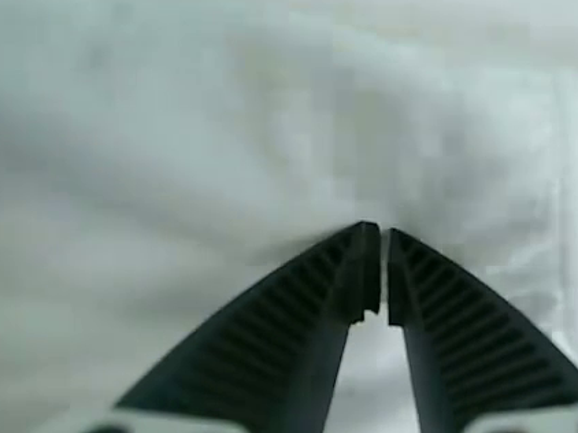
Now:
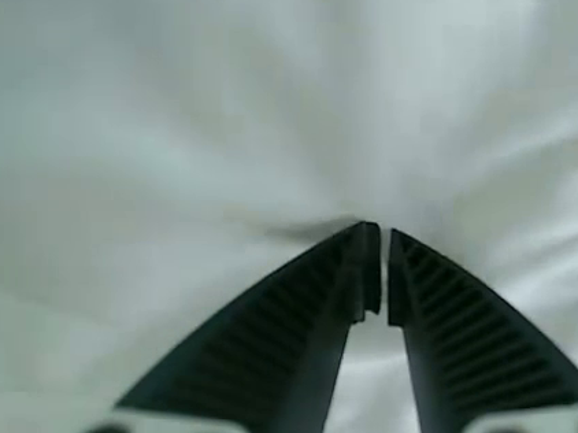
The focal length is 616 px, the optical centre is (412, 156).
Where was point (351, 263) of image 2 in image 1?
on the gripper
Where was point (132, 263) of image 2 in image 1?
hidden
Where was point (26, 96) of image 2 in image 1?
[3, 286]
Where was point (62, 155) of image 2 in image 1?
[36, 335]
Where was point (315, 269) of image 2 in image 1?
on the gripper
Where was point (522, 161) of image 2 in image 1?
hidden
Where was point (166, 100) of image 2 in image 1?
[126, 272]
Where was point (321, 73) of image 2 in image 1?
[260, 228]
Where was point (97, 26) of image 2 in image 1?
[63, 216]
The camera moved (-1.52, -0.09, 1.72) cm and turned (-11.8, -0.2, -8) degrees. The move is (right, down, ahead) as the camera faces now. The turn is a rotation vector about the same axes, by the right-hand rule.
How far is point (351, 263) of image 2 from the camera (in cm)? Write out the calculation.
Match in image 1: it moves with the camera, so can't triangulate
Depth ≈ 11.6 cm
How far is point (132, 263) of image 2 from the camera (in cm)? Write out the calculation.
Match in image 1: hidden, so can't triangulate
Depth ≈ 13.0 cm
